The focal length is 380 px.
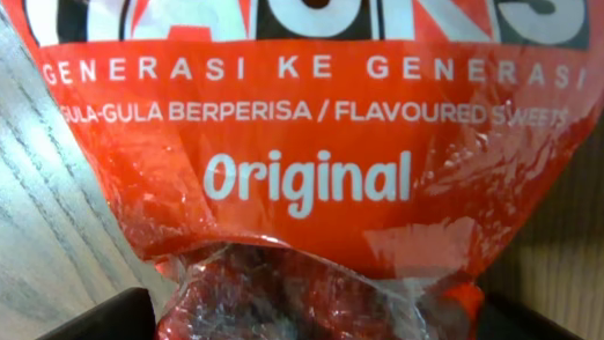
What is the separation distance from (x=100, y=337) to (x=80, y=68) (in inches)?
2.02

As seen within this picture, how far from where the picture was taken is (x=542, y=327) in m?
0.069

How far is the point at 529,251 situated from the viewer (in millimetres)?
111

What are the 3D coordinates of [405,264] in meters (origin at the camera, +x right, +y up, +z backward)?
(0.018, -0.016, -0.065)

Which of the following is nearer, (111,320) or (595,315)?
(111,320)

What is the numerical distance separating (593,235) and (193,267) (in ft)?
0.369

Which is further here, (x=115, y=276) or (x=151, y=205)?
(x=115, y=276)

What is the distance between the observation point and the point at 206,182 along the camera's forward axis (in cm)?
6.1

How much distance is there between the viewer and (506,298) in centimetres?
8.4

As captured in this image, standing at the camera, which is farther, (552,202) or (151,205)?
(552,202)

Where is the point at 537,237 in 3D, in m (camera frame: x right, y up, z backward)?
(0.070, -0.020, -0.108)

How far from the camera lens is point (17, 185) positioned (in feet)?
0.336

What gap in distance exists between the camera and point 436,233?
0.064 m

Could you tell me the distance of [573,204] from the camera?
4.02 inches

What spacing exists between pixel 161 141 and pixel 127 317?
4.8 cm

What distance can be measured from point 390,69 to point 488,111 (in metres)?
0.018

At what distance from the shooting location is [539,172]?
64 mm

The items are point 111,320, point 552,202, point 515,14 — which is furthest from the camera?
point 552,202

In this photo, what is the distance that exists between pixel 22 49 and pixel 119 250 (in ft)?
0.195

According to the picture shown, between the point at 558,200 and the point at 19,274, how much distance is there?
0.539 ft

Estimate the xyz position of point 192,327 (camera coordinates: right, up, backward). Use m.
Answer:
(-0.023, -0.033, -0.079)

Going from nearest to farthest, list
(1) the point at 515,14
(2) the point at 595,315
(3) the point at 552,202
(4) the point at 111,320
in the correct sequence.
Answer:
1. (1) the point at 515,14
2. (4) the point at 111,320
3. (3) the point at 552,202
4. (2) the point at 595,315

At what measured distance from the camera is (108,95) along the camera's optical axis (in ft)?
0.201
